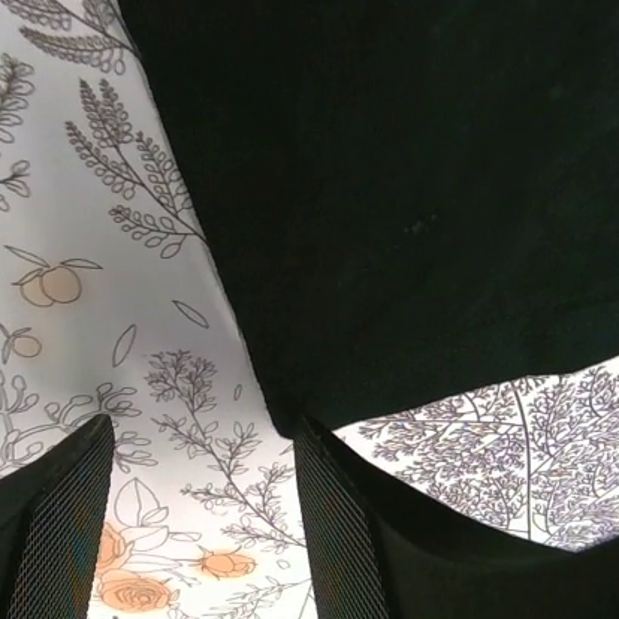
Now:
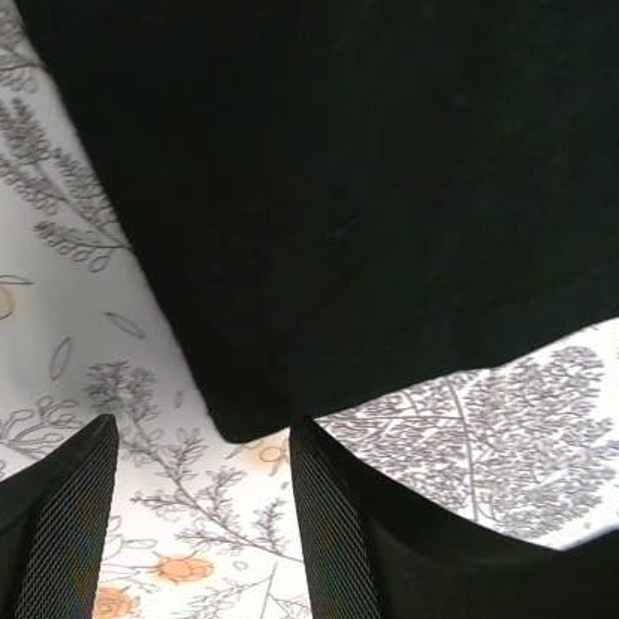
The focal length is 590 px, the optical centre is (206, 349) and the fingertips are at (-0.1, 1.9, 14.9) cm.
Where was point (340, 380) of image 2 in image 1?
[402, 380]
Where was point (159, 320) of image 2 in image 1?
[224, 311]
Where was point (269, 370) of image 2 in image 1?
[331, 366]
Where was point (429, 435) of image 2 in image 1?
[489, 442]
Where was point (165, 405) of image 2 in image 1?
[223, 397]
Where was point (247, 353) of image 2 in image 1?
[310, 348]
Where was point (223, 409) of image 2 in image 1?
[278, 405]
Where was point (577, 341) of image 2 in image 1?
out of view
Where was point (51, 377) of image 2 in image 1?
[113, 363]
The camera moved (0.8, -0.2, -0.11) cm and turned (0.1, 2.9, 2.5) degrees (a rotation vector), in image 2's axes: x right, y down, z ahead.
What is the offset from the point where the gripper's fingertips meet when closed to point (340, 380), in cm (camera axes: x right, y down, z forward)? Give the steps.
Same point in image 1: (402, 380)
Lens distortion: small
Corrected for the turn = (402, 380) rotated by (-0.1, -2.9, -2.5) degrees = (371, 373)
Disparity in x = 371 - 340 = 31 px
Pixels from centre = 371 - 206 = 165 px
Depth = (focal length · move right - pixels from centre · move ahead) / disparity = (590 · 0.8 - 165 · (-0.11)) / 31 = (472 - (-18.15)) / 31 = 490.15 / 31 = 15.8 cm
Right of the camera = (x - centre x) · depth / focal length = (340 - 206) · 15.8 / 590 = 3.6 cm
Down from the camera = (y - centre y) · depth / focal length = (380 - 349) · 15.8 / 590 = 0.8 cm
From the fingertips = (right, down, depth) - fingertips = (3.6, 0.8, 15.8) - (-0.1, 1.9, 14.9) = (3.7, -1.1, 0.9) cm
Is that point where the fingertips would close? maybe
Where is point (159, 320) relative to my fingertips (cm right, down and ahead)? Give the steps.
Same point in image 1: (224, 311)
Lens distortion: small
Corrected for the turn = (224, 311) rotated by (-0.1, -2.9, -2.5) degrees = (192, 312)
Disparity in x = 192 - 159 = 33 px
Pixels from centre = 192 - 206 = -14 px
Depth = (focal length · move right - pixels from centre · move ahead) / disparity = (590 · 0.8 - (-14) · (-0.11)) / 33 = (472 - 1.54) / 33 = 470.46 / 33 = 14.3 cm
Right of the camera = (x - centre x) · depth / focal length = (159 - 206) · 14.3 / 590 = -1.1 cm
Down from the camera = (y - centre y) · depth / focal length = (320 - 349) · 14.3 / 590 = -0.7 cm
From the fingertips = (right, down, depth) - fingertips = (-1.1, -0.7, 14.3) - (-0.1, 1.9, 14.9) = (-1.0, -2.6, -0.6) cm
Is that point where the fingertips would close? no
